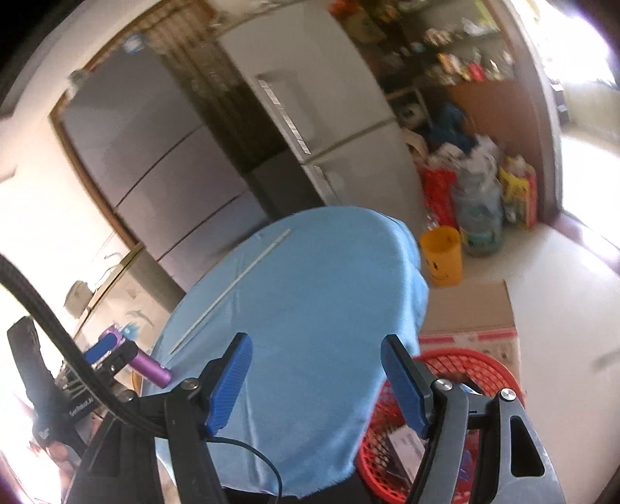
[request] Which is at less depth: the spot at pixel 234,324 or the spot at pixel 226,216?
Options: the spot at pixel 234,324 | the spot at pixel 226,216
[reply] the spot at pixel 234,324
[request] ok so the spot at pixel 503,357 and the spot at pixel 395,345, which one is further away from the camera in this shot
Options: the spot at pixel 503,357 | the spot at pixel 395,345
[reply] the spot at pixel 503,357
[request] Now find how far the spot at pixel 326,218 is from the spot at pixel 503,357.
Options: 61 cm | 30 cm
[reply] 61 cm
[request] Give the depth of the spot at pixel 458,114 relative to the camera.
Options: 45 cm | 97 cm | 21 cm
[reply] 97 cm
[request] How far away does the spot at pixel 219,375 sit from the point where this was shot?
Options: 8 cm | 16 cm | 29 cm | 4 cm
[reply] 8 cm
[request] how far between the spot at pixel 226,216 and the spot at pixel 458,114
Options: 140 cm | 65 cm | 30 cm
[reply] 140 cm
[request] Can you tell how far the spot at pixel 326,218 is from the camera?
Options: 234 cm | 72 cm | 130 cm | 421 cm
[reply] 72 cm
